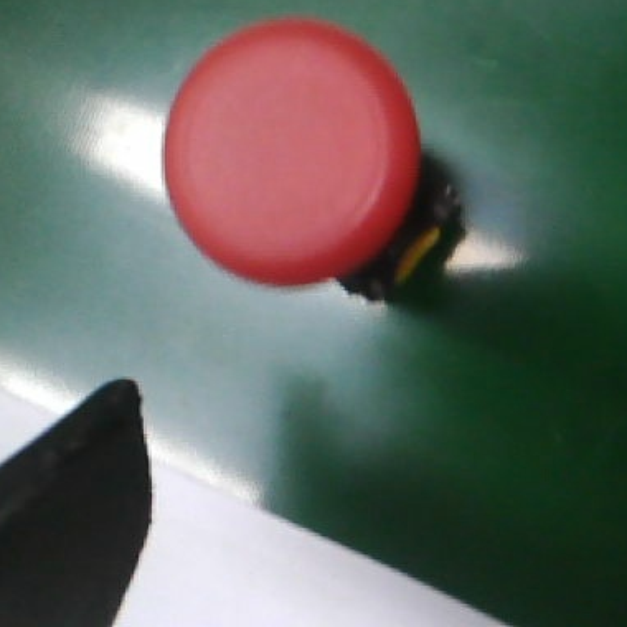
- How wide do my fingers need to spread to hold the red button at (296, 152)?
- 1.5 in.
